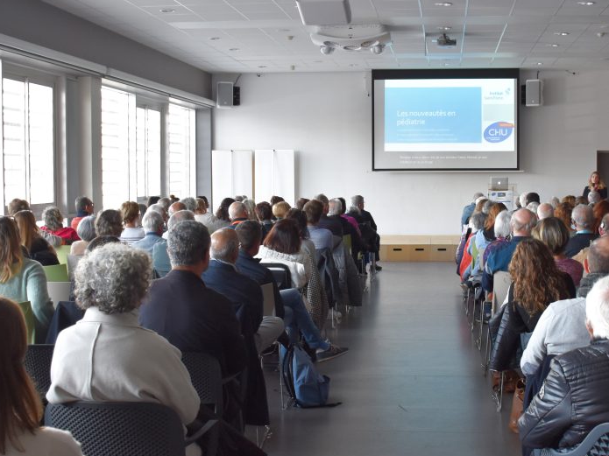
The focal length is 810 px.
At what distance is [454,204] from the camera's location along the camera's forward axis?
55.9ft

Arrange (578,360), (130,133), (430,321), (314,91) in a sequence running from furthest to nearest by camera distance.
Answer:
(314,91) > (130,133) > (430,321) > (578,360)

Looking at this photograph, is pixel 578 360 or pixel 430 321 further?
pixel 430 321

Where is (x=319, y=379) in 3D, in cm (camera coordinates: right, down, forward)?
(10, 102, 549)

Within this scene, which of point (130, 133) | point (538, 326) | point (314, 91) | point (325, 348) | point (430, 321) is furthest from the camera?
point (314, 91)

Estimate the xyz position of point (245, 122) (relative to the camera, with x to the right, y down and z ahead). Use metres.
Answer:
(-1.24, -2.26, 17.69)

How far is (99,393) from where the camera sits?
8.91 ft

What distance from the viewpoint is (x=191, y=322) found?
3.59 meters

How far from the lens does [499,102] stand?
16.1 metres

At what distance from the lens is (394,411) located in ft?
17.3

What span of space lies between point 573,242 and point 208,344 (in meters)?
4.12

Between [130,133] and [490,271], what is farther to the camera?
[130,133]

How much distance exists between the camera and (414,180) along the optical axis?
17.1 meters

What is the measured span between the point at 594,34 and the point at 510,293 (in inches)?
355

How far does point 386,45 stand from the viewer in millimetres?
13489

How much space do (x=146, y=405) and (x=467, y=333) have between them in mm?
5659

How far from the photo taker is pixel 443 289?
11014 mm

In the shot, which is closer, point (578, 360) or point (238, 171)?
point (578, 360)

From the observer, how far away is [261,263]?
613 cm

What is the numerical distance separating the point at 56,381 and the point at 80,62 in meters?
9.06

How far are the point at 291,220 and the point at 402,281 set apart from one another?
18.8ft

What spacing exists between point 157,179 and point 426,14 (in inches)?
282

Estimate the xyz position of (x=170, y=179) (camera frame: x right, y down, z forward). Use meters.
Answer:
(-2.69, -0.98, 16.86)
